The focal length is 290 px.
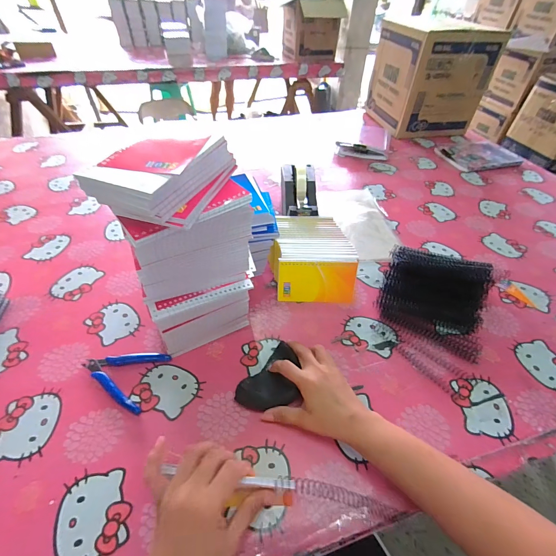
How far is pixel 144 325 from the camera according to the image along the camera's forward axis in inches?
19.09

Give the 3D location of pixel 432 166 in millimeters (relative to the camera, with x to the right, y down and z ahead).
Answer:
(473, -339, 895)

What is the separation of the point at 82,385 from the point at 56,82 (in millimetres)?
2001

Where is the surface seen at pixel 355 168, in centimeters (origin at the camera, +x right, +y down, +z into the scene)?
(23.2, -32.6, 87.4)

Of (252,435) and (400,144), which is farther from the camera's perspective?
(400,144)

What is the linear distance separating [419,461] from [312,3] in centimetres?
219.3

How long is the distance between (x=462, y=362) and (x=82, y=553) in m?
0.524

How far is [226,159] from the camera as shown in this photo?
0.337 meters

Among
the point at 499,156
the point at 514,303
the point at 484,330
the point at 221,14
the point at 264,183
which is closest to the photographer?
the point at 484,330

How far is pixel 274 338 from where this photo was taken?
1.553 ft

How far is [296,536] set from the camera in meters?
0.314

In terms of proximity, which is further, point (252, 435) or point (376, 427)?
point (252, 435)

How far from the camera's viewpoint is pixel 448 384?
421 mm

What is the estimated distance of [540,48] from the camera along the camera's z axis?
1.515 metres

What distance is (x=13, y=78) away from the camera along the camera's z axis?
1522mm

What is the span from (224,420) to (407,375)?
0.270m

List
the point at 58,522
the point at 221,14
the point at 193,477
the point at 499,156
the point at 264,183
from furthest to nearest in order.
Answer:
1. the point at 221,14
2. the point at 499,156
3. the point at 264,183
4. the point at 58,522
5. the point at 193,477

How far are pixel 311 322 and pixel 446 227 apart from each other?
43.7cm

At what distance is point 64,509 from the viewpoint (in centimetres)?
32.3

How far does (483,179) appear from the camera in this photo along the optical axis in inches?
33.48

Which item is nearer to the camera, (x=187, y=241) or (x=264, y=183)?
(x=187, y=241)

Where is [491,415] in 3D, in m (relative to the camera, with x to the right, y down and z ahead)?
(0.291, 0.187, 0.400)

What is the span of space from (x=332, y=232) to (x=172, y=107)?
7.897 feet
